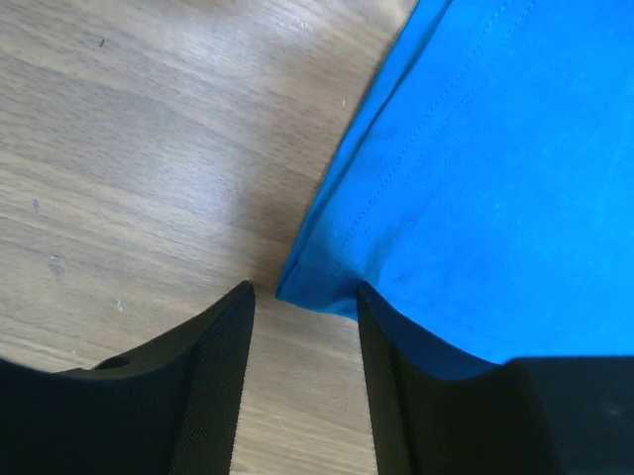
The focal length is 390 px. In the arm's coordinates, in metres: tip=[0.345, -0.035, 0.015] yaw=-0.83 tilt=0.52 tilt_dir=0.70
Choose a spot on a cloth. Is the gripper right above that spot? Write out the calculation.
Cloth: at (476, 193)
Spot straight below the gripper: (303, 291)
Error right in the picture ≈ 0.063 m
Error up in the picture ≈ 0.037 m
Picture right, in the arm's axes = (cos(yaw), sin(yaw)) = (cos(-0.83), sin(-0.83)) = (0.675, -0.738)
Picture up, in the arm's axes = (-sin(yaw), cos(yaw)) = (0.738, 0.675)
Move = error right × picture right + error up × picture up = 0.063 × (0.675, -0.738) + 0.037 × (0.738, 0.675) = (0.070, -0.022) m
New position = tip + move = (0.345, -0.035) + (0.070, -0.022) = (0.415, -0.057) m
Length of the move = √(0.070² + (-0.022)²) = 0.073 m
Lined up (within 0.02 m)? 0.073 ≥ 0.02, so no
